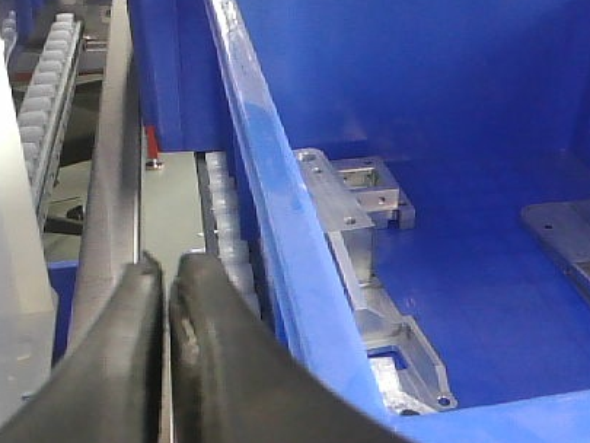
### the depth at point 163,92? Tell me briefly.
Point 163,92 has a depth from the camera of 58.0 centimetres.

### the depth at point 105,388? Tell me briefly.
Point 105,388 has a depth from the camera of 8.0 centimetres.

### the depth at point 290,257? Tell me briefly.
Point 290,257 has a depth from the camera of 21.7 centimetres.

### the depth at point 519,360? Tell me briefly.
Point 519,360 has a depth from the camera of 39.5 centimetres.

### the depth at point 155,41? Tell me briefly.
Point 155,41 has a depth from the camera of 55.5 centimetres.

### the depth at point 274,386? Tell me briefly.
Point 274,386 has a depth from the camera of 7.8 centimetres.

